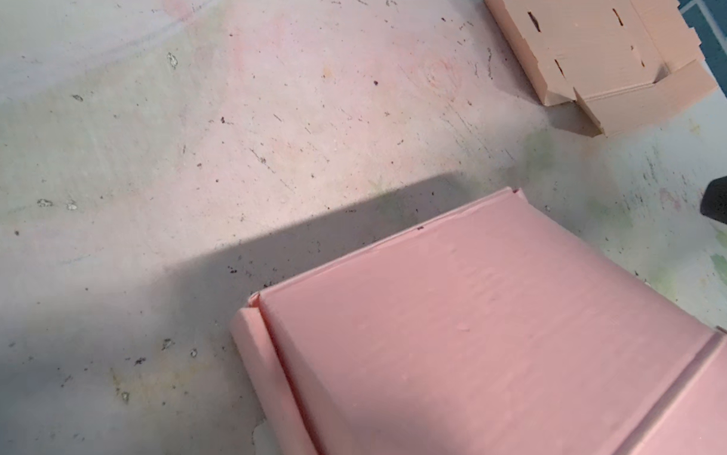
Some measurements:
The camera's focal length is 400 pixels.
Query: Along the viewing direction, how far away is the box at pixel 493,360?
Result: 13.3 cm.
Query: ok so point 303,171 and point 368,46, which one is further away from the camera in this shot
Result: Point 368,46.
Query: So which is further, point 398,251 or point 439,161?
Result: Point 439,161.
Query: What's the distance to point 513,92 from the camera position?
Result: 32.6 cm.
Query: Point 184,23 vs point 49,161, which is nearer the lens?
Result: Point 49,161.
